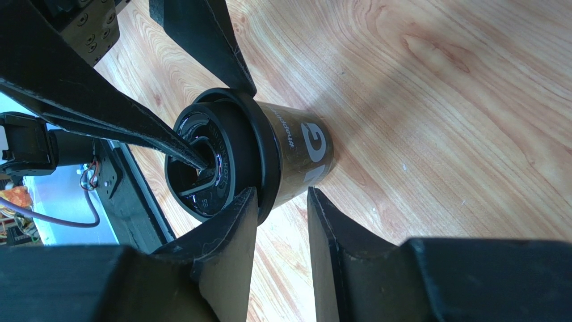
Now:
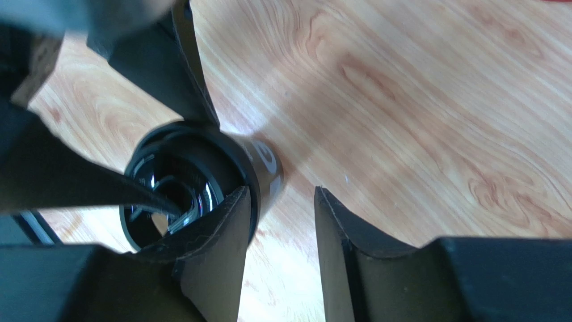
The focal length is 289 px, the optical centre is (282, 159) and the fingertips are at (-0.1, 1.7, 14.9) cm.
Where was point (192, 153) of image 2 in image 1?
[220, 119]
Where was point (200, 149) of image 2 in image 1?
[230, 116]
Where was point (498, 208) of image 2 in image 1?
out of view
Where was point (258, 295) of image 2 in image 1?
[306, 279]
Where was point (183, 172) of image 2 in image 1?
[214, 137]
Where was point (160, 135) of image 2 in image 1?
[203, 99]
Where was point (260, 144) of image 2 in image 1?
[307, 123]
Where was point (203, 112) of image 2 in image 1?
[237, 73]
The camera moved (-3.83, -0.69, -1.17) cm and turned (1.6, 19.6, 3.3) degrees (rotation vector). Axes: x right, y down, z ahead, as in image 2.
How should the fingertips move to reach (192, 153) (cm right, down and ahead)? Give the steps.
Same point in image 1: (220, 119)
Lens distortion: small
Corrected for the turn = (220, 119) rotated by (-1.6, -19.6, -3.3) degrees = (102, 129)
Parallax in x = 102 - 192 = -90 px
Pixels from centre = 102 - 282 = -180 px
Depth = (focal length * move right - pixels from centre * move ahead) / parallax = (289 * (-3.83) - (-180) * (-1.17)) / (-90) = (-1106.87 - 210.6) / (-90) = -1317.47 / (-90) = 14.6 cm
Right of the camera = (x - centre x) * depth / focal length = (192 - 282) * 14.6 / 289 = -4.5 cm
Down from the camera = (y - centre y) * depth / focal length = (153 - 159) * 14.6 / 289 = -0.3 cm
From the fingertips = (right, down, depth) - fingertips = (-4.5, -0.3, 14.6) - (-0.1, 1.7, 14.9) = (-4.4, -2.0, -0.3) cm
If I closed now, would that point be between the fingertips? maybe
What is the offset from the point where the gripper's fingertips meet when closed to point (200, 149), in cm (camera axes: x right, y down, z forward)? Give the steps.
Same point in image 1: (230, 116)
Lens distortion: small
Corrected for the turn = (230, 116) rotated by (-1.6, -19.6, -3.3) degrees = (114, 126)
Parallax in x = 114 - 200 = -86 px
Pixels from centre = 114 - 282 = -168 px
Depth = (focal length * move right - pixels from centre * move ahead) / parallax = (289 * (-3.83) - (-168) * (-1.17)) / (-86) = (-1106.87 - 196.56) / (-86) = -1303.43 / (-86) = 15.2 cm
Right of the camera = (x - centre x) * depth / focal length = (200 - 282) * 15.2 / 289 = -4.3 cm
Down from the camera = (y - centre y) * depth / focal length = (149 - 159) * 15.2 / 289 = -0.5 cm
From the fingertips = (right, down, depth) - fingertips = (-4.3, -0.5, 15.2) - (-0.1, 1.7, 14.9) = (-4.2, -2.2, 0.3) cm
If I closed now, would that point be between the fingertips? no
